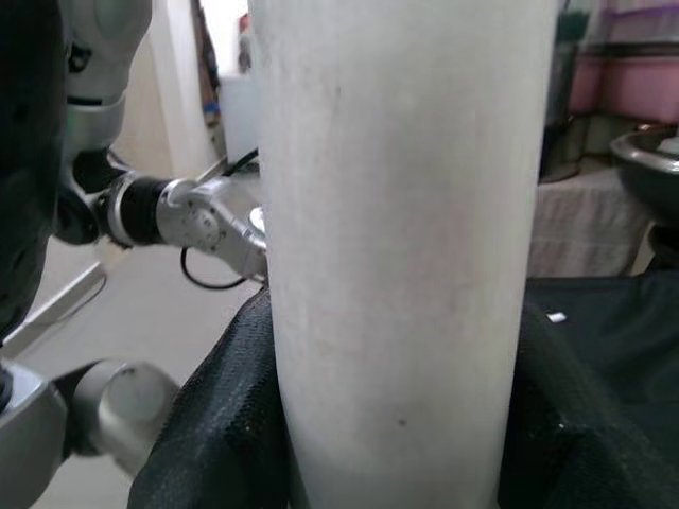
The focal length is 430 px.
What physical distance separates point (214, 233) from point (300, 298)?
28.3 cm

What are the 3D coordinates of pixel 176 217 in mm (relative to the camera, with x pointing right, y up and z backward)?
(-127, 25, -332)

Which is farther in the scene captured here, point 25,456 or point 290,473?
point 25,456

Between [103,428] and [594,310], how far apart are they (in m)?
0.431

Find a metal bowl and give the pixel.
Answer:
[647, 159]

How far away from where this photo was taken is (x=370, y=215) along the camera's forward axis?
0.051 meters

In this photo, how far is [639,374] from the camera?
0.301 metres

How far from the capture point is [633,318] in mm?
363

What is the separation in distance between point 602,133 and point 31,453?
110.8cm

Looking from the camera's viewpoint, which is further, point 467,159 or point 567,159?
point 567,159

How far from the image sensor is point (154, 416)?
1.232 feet

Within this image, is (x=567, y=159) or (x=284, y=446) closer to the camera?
(x=284, y=446)

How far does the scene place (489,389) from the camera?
2.24 inches

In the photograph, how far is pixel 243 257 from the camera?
321mm

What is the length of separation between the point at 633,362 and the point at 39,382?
446mm

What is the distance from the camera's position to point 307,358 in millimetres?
56

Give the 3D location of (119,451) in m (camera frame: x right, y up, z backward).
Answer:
(-0.181, -0.167, -0.349)

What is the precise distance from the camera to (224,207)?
31.9 centimetres
